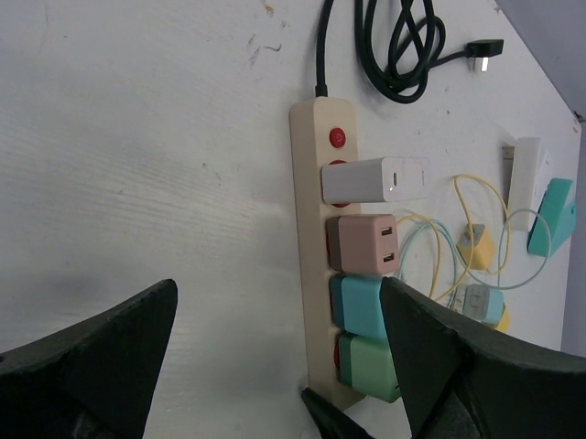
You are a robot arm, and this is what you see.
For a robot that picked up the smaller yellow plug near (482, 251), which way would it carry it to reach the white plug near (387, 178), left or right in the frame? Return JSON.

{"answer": "left"}

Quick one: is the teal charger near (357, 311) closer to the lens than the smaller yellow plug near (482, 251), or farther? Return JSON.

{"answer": "closer"}

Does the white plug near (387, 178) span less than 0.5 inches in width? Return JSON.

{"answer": false}

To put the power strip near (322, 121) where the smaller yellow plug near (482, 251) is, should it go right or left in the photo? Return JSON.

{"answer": "right"}

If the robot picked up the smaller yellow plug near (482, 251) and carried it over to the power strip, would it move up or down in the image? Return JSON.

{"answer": "up"}

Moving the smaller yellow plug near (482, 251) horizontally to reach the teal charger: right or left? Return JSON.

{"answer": "left"}

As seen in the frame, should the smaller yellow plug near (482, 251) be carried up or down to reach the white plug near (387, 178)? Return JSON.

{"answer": "up"}

